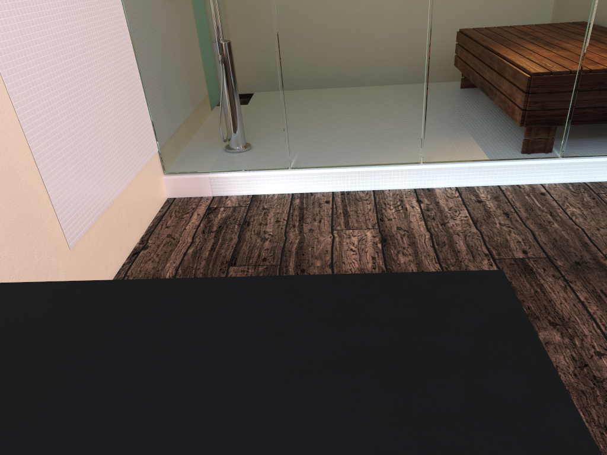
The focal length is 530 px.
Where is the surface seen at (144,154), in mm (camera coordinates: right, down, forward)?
(-765, -453, 2526)

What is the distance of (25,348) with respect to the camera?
514mm

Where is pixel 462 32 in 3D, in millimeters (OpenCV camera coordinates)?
(713, -967, 2354)

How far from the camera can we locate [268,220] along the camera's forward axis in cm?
252

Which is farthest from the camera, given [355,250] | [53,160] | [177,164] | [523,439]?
[177,164]

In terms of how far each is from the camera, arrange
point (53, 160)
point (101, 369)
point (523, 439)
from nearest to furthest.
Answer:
point (523, 439) < point (101, 369) < point (53, 160)

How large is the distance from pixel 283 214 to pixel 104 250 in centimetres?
87

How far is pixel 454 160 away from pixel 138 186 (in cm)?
156

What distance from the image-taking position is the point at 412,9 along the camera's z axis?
2318 mm

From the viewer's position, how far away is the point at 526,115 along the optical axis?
2.53 m

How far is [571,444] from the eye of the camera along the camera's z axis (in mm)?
379

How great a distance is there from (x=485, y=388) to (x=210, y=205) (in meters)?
2.40

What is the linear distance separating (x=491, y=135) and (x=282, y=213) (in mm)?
1100

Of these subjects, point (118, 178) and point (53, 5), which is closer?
point (53, 5)

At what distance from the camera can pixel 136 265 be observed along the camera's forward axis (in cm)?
222

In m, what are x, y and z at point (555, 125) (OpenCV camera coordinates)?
(1.23, -0.60, 2.55)

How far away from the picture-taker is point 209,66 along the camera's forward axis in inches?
97.7

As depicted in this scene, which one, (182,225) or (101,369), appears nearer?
(101,369)

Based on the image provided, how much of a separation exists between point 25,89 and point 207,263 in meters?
0.93

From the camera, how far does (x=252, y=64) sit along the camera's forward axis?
8.11 feet

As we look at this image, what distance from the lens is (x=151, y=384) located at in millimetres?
459

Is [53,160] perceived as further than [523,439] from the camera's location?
Yes

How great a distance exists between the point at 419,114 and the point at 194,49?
111 centimetres
